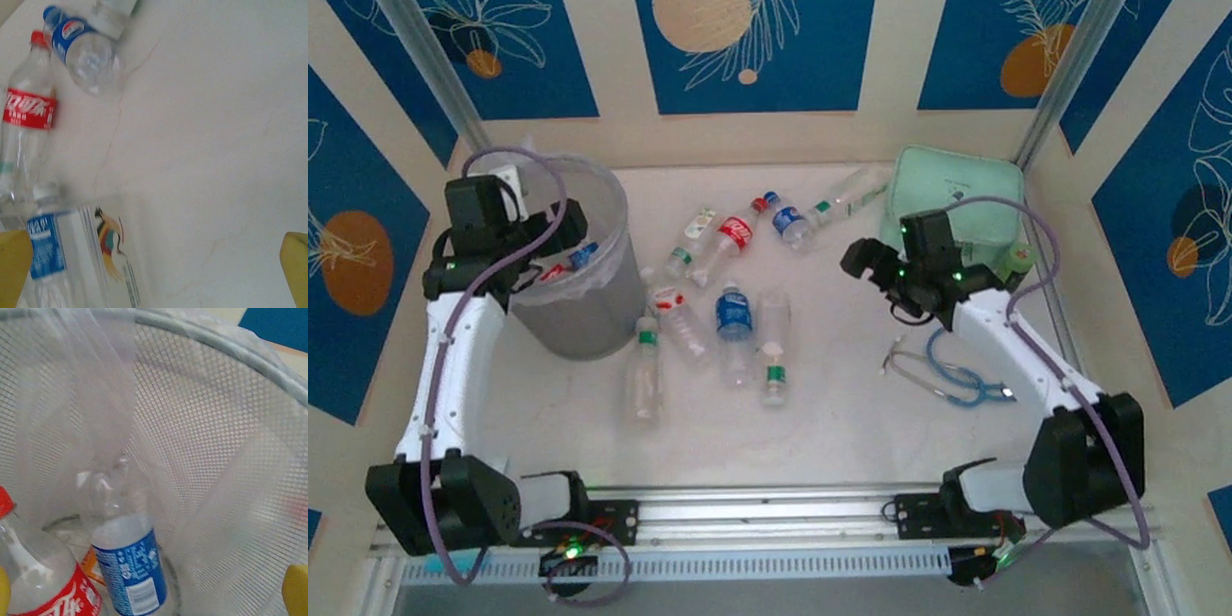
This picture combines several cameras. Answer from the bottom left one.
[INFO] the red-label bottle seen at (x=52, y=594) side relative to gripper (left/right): Left
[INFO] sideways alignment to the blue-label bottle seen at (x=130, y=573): 11 mm left
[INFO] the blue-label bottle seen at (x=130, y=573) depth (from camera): 235 mm
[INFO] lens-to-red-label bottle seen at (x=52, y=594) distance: 196 mm
